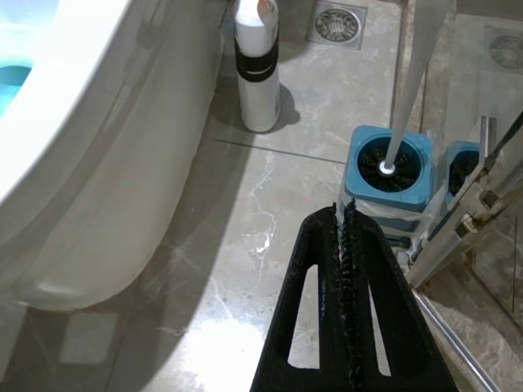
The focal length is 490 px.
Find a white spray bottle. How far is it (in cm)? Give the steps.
Position in the image: (258, 79)
Opposite edges: (236, 53), (278, 52)
Size in pixels = √((278 - 236)² + (53 - 52)²) = 42 px
Physical size ≈ 5.6 cm
Distance = focal length × physical size / size in pixels = 490 × 5.6 / 42 = 65.3 cm
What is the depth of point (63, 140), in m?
0.344
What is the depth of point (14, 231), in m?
0.345
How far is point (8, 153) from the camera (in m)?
0.325
